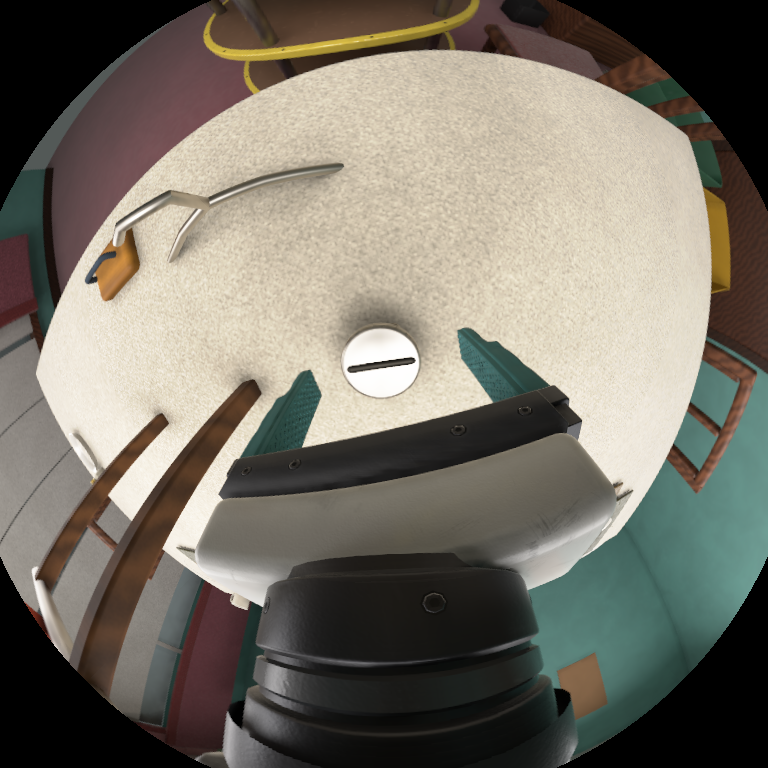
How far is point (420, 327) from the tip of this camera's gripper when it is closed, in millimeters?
92

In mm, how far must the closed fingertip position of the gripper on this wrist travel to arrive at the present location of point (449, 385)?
129

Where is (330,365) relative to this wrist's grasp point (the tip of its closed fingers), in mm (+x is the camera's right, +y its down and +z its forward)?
(-61, -6, 91)

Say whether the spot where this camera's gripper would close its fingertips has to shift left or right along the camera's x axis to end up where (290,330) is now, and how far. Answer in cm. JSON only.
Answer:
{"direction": "left", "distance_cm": 10.2}

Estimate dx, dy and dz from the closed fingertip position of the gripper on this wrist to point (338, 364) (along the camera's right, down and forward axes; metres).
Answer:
(-0.052, -0.007, 0.091)

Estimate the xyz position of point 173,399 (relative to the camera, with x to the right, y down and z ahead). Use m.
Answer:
(-0.325, 0.024, 0.297)

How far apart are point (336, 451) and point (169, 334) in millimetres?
337

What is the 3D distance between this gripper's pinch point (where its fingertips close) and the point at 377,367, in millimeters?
48

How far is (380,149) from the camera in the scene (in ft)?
0.562

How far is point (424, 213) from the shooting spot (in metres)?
0.204

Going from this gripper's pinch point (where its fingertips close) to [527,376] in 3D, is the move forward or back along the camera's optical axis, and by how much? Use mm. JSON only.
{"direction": "back", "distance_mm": 88}

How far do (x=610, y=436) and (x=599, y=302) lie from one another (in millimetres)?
280

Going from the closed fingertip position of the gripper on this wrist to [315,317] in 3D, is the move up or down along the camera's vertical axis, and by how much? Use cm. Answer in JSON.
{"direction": "up", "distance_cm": 5.4}

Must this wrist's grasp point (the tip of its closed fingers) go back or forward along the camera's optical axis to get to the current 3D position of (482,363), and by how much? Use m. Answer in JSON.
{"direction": "back", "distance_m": 0.056}

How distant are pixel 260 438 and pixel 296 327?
0.558 ft

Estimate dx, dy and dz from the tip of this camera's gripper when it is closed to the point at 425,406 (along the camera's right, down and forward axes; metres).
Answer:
(0.048, 0.042, 0.117)

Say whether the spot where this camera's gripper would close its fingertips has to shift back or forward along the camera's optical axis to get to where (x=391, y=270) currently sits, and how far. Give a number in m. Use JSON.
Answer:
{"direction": "forward", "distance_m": 0.046}

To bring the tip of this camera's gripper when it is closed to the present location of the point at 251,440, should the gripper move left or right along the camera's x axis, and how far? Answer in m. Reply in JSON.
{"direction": "left", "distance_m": 0.069}

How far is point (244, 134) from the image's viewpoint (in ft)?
0.484

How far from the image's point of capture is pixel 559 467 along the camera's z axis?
4.4cm
